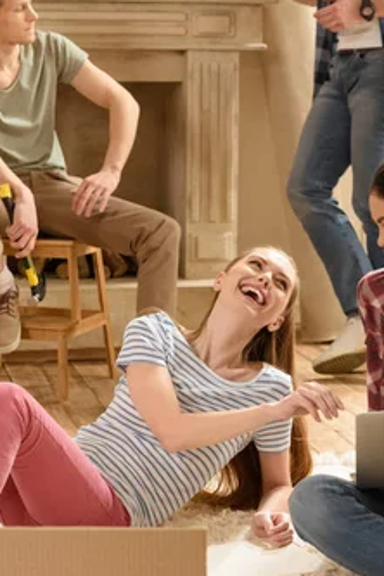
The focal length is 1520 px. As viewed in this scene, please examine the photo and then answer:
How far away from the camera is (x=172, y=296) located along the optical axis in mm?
4465

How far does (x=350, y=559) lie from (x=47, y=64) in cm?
250

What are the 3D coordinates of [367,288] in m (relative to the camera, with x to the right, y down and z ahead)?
(0.31, 0.00, 2.66)

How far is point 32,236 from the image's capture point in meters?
4.31

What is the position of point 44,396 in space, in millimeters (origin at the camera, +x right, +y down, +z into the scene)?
(-421, 310, 4319)

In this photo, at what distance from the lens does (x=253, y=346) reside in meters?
2.80

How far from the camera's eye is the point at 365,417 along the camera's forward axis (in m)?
2.36

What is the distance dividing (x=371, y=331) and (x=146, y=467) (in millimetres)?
463

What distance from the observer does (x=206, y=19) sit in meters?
5.09

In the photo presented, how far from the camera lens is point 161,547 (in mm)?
1404

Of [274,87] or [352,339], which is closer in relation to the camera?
[352,339]

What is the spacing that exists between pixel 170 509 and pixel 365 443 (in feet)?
1.36

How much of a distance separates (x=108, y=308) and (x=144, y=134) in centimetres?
84

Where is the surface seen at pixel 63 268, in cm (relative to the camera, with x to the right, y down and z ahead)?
(-43, -6, 505)

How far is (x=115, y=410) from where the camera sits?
2.72 m

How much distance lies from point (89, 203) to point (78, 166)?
1041mm

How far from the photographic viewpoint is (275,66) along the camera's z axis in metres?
5.40

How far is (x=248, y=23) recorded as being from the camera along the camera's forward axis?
514 centimetres

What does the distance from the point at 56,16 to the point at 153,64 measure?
369mm

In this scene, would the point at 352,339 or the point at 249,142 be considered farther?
the point at 249,142
